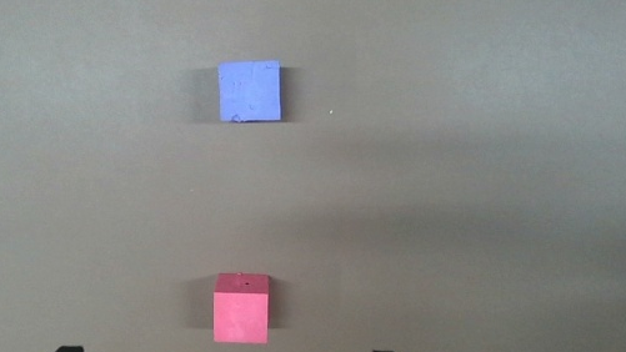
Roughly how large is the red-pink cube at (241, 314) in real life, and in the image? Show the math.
Actual span ≈ 7.8 cm
Edge pixels: (241, 273), (241, 342)
Apparent span = 342 - 273 = 69 px
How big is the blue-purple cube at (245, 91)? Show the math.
Actual span ≈ 5.9 cm
Edge pixels: (220, 92), (279, 90)
Apparent span = √((279 - 220)² + (92 - 90)²) = 59 px
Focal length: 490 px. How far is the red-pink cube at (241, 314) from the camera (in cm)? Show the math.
Distance from the camera = focal length · actual span / apparent span = 490 · 7.8 / 69 = 55.4 cm
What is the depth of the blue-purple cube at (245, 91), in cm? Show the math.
Distance from the camera = focal length · actual span / apparent span = 490 · 5.9 / 59 = 49.0 cm
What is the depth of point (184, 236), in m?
0.575
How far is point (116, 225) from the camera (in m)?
0.573
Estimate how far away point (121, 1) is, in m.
0.528
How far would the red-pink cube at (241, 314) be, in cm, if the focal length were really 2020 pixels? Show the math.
Distance from the camera = focal length · actual span / apparent span = 2020 · 7.8 / 69 = 228.3 cm
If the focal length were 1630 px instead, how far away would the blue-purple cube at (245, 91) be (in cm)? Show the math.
Distance from the camera = focal length · actual span / apparent span = 1630 · 5.9 / 59 = 163.0 cm
